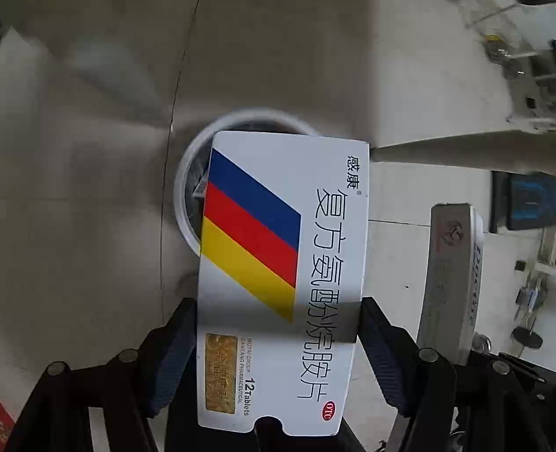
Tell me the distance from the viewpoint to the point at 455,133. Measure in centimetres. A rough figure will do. About 81 cm.
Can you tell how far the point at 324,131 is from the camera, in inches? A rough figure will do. About 26 in.
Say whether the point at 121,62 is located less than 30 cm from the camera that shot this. No.
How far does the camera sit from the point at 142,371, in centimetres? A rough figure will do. About 7 cm.
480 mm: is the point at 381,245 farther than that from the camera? Yes.
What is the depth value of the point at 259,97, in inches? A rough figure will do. About 24 in.
